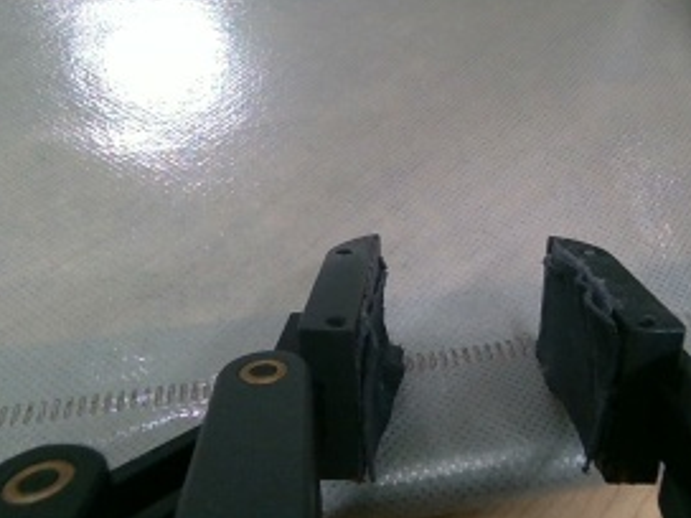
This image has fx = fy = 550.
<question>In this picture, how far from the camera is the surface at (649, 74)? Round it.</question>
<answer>~6 in</answer>
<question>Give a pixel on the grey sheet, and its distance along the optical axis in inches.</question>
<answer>(252, 189), 5 in</answer>
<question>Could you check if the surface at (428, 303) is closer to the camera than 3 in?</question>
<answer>No</answer>
